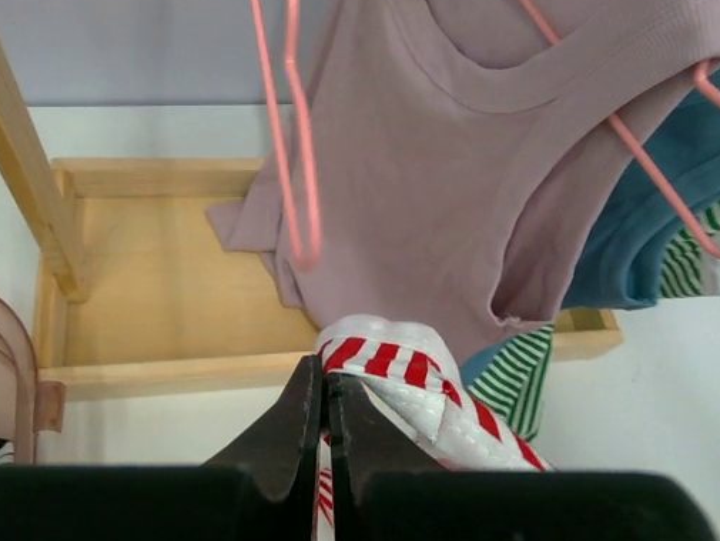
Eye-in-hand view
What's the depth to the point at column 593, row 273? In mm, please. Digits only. 408
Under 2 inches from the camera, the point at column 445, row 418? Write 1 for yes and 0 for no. 0
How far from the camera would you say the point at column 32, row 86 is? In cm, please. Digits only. 61.2
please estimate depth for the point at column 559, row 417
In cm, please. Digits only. 58.4
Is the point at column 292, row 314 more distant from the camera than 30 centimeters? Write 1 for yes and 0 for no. 1
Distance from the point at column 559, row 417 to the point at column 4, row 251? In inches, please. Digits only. 23.3
